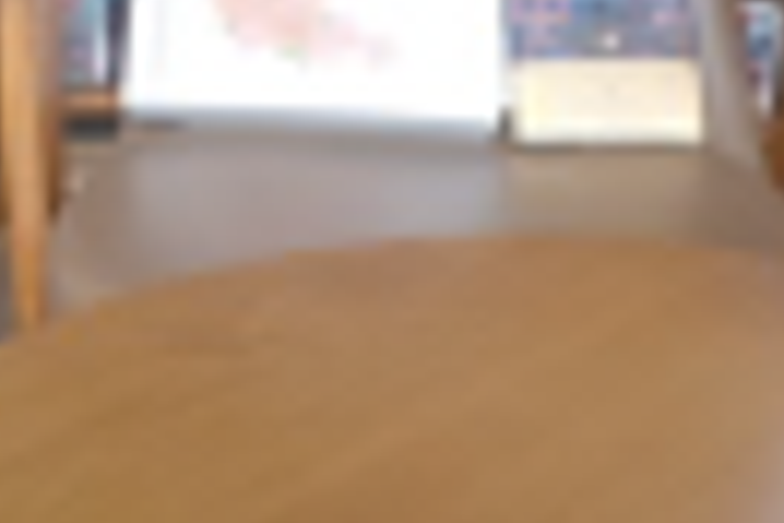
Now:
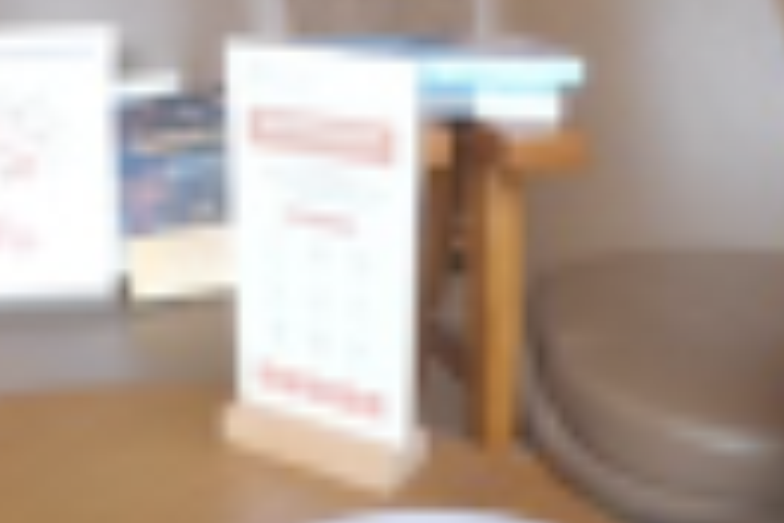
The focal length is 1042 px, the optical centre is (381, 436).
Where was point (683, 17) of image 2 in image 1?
out of view
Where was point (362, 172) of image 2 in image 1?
out of view
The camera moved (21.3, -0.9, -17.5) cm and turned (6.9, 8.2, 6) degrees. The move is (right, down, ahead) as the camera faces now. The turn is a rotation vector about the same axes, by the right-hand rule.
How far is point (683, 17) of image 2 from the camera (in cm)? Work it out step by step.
In image 1: out of view, so can't triangulate
Depth by eye ≈ 114.3 cm
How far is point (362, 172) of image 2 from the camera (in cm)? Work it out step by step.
In image 1: out of view, so can't triangulate
Depth by eye ≈ 47.8 cm
